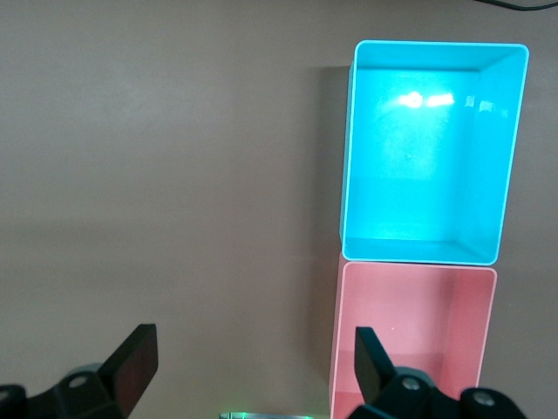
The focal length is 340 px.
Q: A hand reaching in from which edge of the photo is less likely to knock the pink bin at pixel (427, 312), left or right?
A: left
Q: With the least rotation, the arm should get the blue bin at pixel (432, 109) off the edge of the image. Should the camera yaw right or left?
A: left
